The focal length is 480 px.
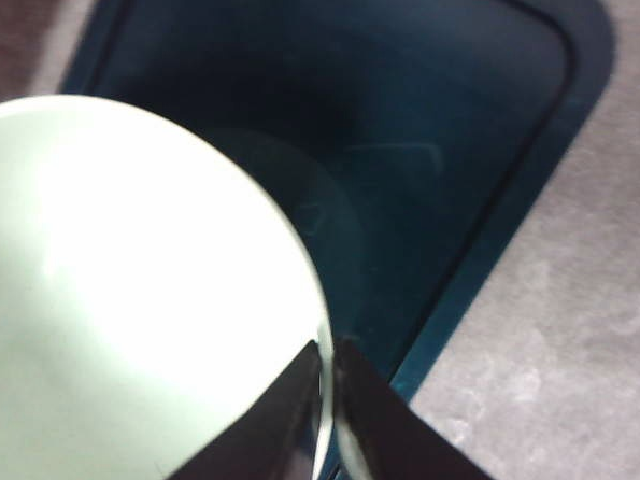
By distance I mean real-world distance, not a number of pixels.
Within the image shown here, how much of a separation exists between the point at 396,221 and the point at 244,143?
5.8 centimetres

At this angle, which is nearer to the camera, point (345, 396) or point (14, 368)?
point (345, 396)

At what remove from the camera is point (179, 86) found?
166 millimetres

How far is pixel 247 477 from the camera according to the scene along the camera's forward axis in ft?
0.227

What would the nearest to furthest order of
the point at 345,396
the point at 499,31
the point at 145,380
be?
the point at 345,396 < the point at 499,31 < the point at 145,380

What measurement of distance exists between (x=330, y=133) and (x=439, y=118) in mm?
35

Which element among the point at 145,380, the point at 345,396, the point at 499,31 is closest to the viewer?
the point at 345,396

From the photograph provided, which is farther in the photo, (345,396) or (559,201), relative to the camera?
(559,201)

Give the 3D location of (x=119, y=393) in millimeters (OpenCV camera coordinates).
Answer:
(-68, 52, 169)

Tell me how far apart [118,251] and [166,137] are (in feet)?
0.184

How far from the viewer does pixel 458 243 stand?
160 mm

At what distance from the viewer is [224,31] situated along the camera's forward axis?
161 mm

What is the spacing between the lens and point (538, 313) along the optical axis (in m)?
0.165

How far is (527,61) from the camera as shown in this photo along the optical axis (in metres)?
0.149

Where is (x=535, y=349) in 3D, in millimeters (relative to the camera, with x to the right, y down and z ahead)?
(74, 37, 167)

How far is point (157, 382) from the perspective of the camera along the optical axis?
168mm

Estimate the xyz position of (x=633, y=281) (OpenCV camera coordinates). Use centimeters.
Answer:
(10.3, 1.4, 15.9)

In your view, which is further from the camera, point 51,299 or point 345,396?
point 51,299

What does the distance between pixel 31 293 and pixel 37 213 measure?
1.15 inches

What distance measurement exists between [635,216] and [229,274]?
131 millimetres

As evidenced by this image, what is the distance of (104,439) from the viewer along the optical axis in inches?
6.45

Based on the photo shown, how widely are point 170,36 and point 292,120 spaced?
0.049 m

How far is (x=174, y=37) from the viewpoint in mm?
163
